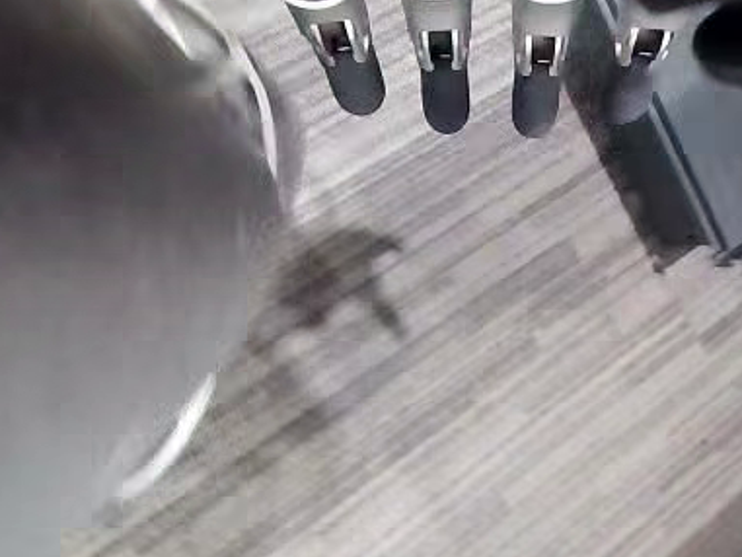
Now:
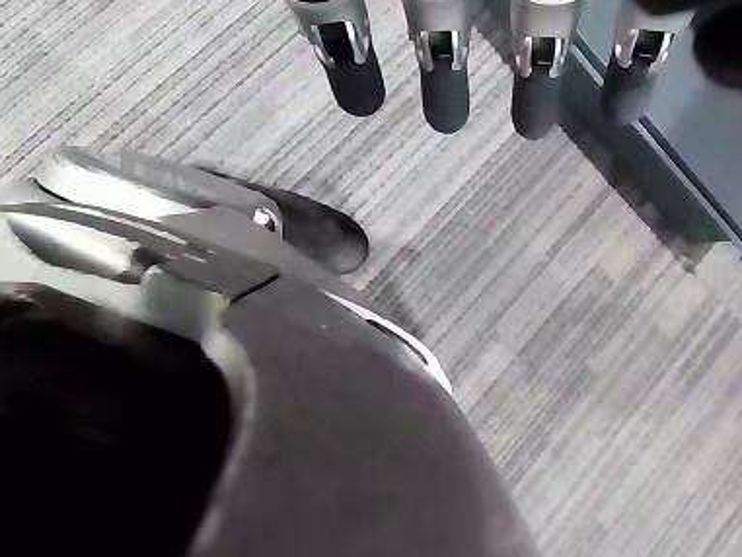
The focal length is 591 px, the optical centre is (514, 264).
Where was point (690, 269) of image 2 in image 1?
[659, 270]
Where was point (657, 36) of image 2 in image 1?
on the gripper
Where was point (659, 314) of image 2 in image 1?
[618, 305]
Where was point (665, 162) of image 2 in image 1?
[661, 137]
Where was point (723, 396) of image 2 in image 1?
[661, 406]
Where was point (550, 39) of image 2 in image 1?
on the gripper
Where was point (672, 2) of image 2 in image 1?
on the gripper
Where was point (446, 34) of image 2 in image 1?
on the gripper
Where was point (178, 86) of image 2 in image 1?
out of view
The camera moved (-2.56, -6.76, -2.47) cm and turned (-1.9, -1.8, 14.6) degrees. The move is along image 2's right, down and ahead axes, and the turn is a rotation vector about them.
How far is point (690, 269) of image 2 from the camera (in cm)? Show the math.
Match in image 1: (659, 270)
Lens distortion: small
Without the rotation = (659, 270) rotated by (1.9, 1.8, -14.6) degrees = (673, 211)
Disparity in y = 211 - 269 = -58 px
Pixels from centre = 211 - 264 = -53 px
Depth = (focal length * move down - pixels from centre * move ahead) / disparity = (591 * (-6.76) - (-53) * (-2.47)) / (-58) = (-3995.16 - 130.91) / (-58) = -4126.07 / (-58) = 71.1 cm
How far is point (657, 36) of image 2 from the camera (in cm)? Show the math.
Match in image 1: it moves with the camera, so can't triangulate
Depth ≈ 12.9 cm
